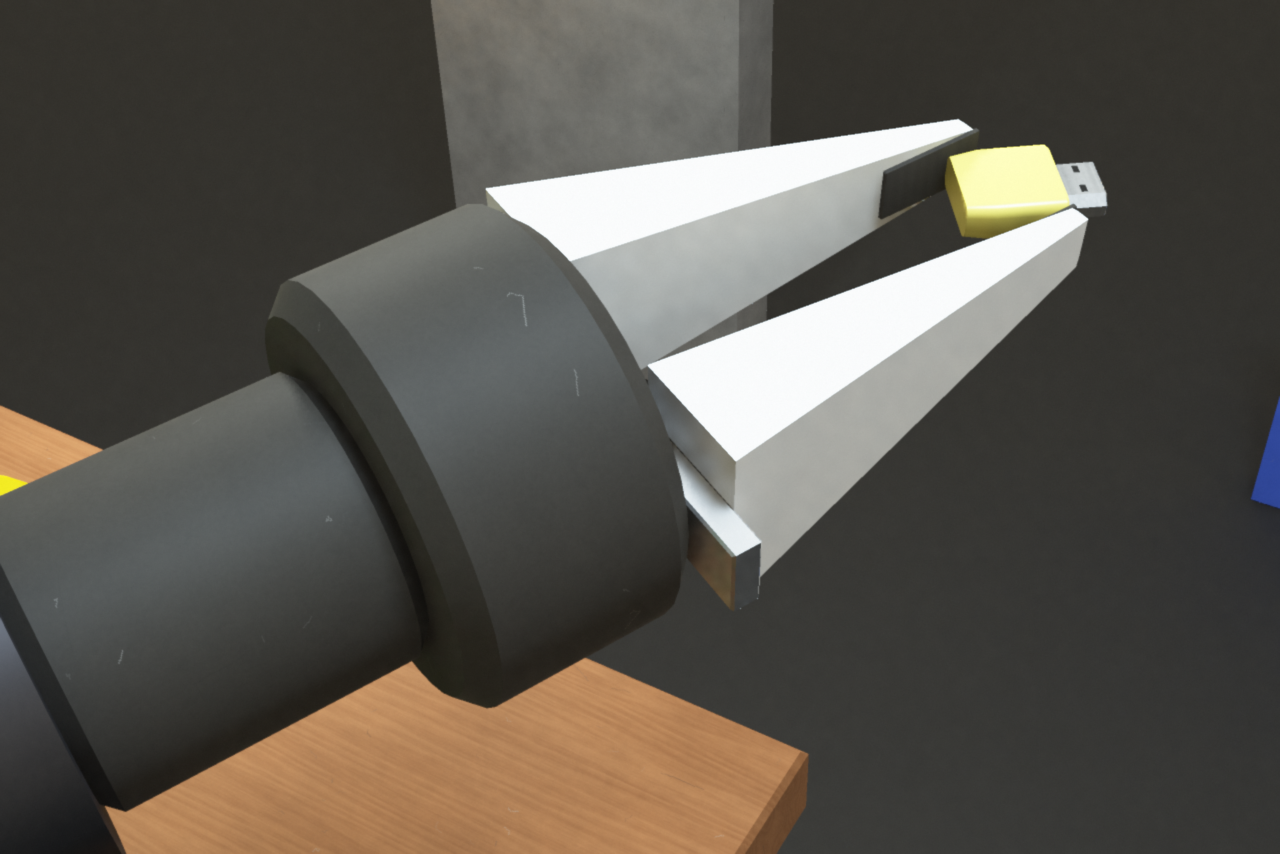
Between the spot at 731,568 and the plug @ 1017,189, the one that lies farther from the camera is the plug @ 1017,189.
In this image, the depth of the spot at 275,687 is roughly 257 mm.
Seen from the camera, the spot at 1002,176 lies at a depth of 334 mm.
The picture puts the spot at 295,66 at a depth of 2262 mm.
The distance separating the spot at 275,687 and the plug @ 1017,189 is roughly 177 mm.
The spot at 295,66 and the spot at 745,317 are 967 mm apart.
Of the pair the spot at 347,454 and the spot at 745,317, the one farther out is the spot at 745,317.
